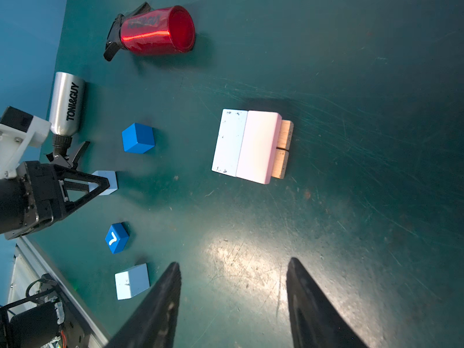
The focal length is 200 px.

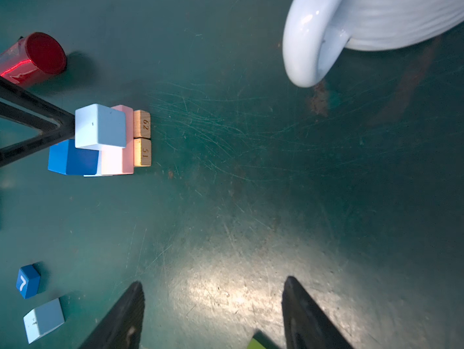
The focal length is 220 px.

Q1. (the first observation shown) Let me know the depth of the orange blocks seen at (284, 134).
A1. 18.0 centimetres

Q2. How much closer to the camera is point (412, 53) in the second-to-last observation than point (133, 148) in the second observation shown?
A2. 5.5 centimetres

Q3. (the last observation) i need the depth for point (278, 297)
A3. 16.7 centimetres

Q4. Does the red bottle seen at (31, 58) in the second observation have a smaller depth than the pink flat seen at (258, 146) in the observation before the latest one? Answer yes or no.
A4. no

